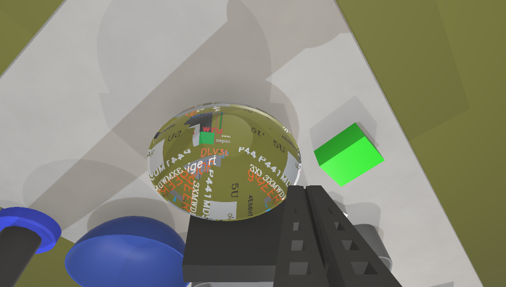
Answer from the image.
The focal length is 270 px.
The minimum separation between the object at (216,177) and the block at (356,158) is 48mm.
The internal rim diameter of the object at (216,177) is 156mm.
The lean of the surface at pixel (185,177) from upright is 37 degrees.
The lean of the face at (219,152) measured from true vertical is 89 degrees.
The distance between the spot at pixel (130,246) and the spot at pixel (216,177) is 228mm.
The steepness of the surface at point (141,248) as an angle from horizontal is 8 degrees.
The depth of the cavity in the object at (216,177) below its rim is 65mm.
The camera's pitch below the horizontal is 54 degrees.
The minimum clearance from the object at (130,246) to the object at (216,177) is 70mm.
